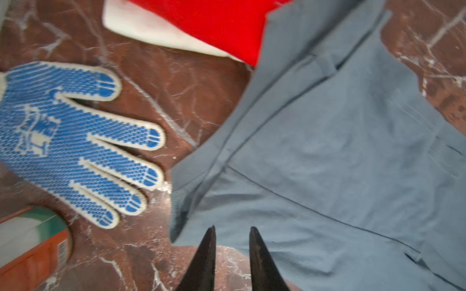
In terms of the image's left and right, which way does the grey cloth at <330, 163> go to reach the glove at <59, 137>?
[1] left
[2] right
[1] left
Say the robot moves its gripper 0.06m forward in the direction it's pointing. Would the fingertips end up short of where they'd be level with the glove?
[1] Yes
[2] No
[1] Yes
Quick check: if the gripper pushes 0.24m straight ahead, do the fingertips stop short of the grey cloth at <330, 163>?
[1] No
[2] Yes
[1] No
